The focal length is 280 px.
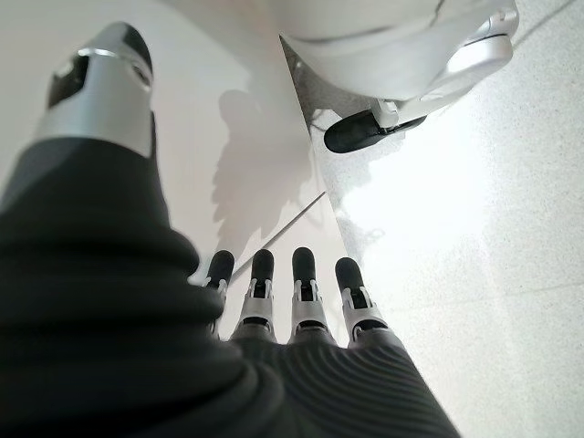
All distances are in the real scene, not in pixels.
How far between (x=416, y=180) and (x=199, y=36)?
19.48 inches

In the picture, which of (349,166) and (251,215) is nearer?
(251,215)

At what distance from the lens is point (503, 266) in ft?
1.855

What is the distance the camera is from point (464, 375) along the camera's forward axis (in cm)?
62.1

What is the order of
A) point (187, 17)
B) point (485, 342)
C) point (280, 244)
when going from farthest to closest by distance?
1. point (485, 342)
2. point (280, 244)
3. point (187, 17)

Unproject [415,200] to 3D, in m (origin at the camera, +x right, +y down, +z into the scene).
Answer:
(0.290, -0.004, 0.588)

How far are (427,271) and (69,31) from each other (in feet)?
2.185

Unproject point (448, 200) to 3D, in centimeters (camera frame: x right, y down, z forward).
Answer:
(34.4, -0.4, 57.1)

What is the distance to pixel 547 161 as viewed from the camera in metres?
0.517

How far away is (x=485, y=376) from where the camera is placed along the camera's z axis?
0.609 metres

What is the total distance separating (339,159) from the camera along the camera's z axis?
2.025ft

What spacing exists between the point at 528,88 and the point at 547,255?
11.99 inches

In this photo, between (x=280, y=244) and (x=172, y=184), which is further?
(x=280, y=244)

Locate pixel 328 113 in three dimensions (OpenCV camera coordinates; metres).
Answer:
(0.119, -0.187, 0.606)

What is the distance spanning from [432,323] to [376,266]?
0.161 meters

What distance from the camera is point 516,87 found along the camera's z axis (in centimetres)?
51.0

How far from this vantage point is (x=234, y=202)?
22.0 cm

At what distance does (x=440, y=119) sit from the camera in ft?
1.809

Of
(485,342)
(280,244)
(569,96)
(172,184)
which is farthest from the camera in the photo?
(485,342)

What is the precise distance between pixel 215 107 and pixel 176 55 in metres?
0.046

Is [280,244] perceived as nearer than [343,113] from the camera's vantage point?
Yes

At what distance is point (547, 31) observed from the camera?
1.595 ft

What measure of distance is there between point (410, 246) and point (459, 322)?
183mm
